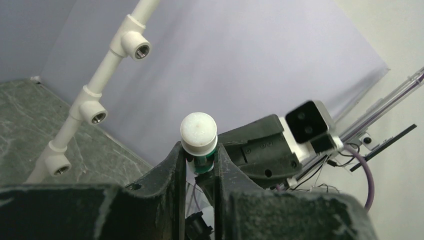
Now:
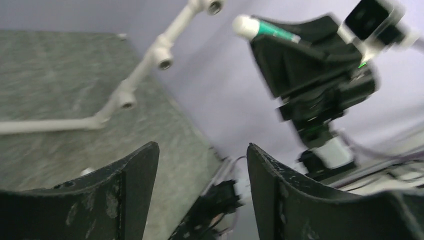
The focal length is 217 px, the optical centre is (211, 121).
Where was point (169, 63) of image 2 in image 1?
[103, 114]
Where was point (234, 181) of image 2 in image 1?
[201, 212]
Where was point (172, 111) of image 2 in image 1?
[115, 151]
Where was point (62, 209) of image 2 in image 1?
on the gripper
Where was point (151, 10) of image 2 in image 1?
[66, 47]
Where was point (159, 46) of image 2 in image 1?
[87, 99]
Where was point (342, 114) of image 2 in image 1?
moved
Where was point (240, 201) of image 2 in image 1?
[211, 230]
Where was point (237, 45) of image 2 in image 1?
[170, 71]
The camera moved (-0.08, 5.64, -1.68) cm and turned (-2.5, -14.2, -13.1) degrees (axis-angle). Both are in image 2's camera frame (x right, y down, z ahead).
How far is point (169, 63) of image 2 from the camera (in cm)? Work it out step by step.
Match in image 1: (103, 114)
Lens distortion: small
Without the rotation = (103, 114) rotated by (2.5, 14.2, 13.1) degrees = (168, 89)
Parallax in y = 89 - 63 = 26 px
Pixels from centre = 89 - 121 = -32 px
Depth = (focal length * move down - pixels from centre * move ahead) / parallax = (217 * 5.64 - (-32) * (-1.68)) / 26 = (1223.88 - 53.76) / 26 = 1170.12 / 26 = 45.0 cm
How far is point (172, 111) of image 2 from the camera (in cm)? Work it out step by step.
Match in image 1: (115, 151)
Lens distortion: small
Without the rotation = (115, 151) rotated by (2.5, 14.2, 13.1) degrees = (171, 125)
Parallax in y = 125 - 111 = 14 px
Pixels from centre = 125 - 121 = 4 px
Depth = (focal length * move down - pixels from centre * move ahead) / parallax = (217 * 5.64 - 4 * (-1.68)) / 14 = (1223.88 - (-6.72)) / 14 = 1230.6 / 14 = 87.9 cm
